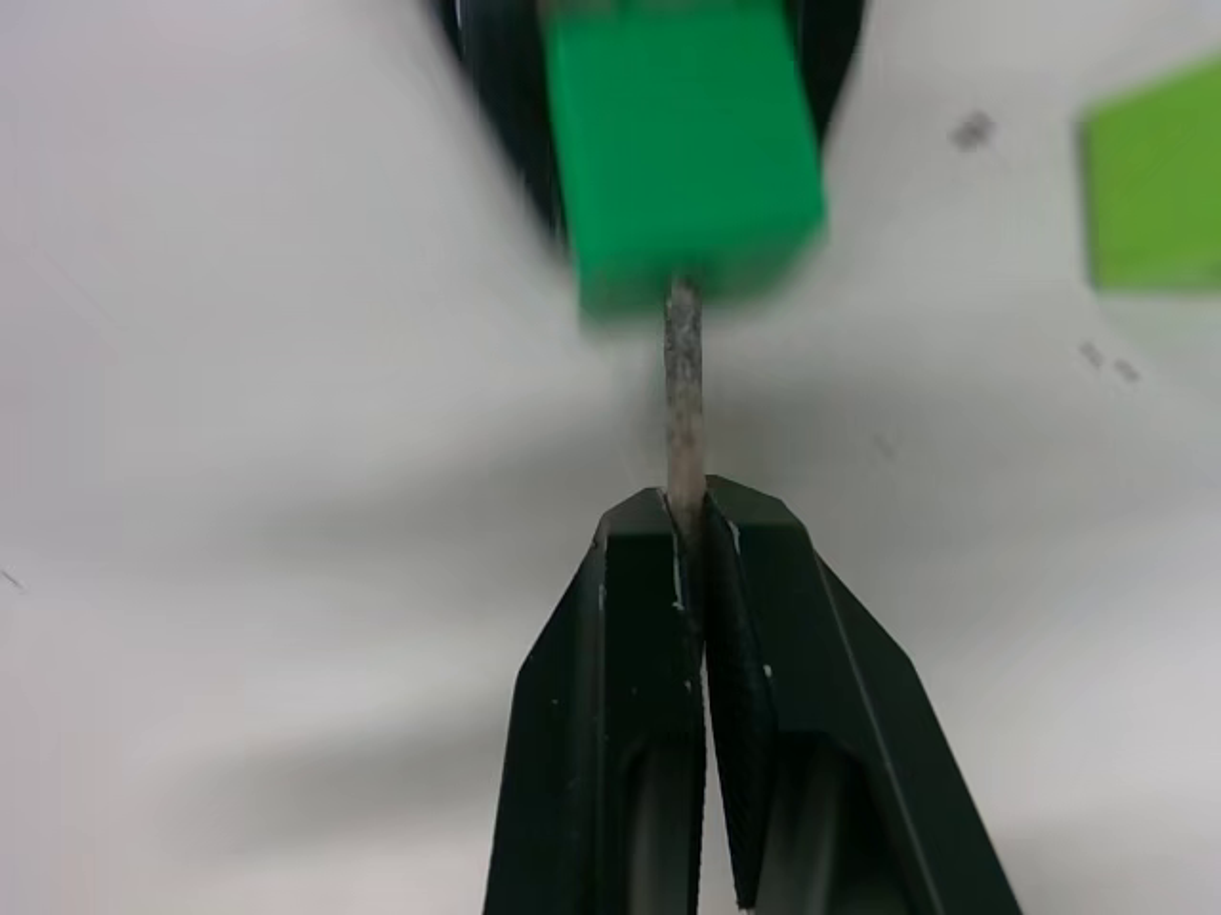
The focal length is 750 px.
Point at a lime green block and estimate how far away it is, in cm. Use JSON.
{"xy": [680, 115], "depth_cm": 8.7}
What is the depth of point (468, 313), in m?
0.11
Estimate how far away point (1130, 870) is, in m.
0.10
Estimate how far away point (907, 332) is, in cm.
11.1
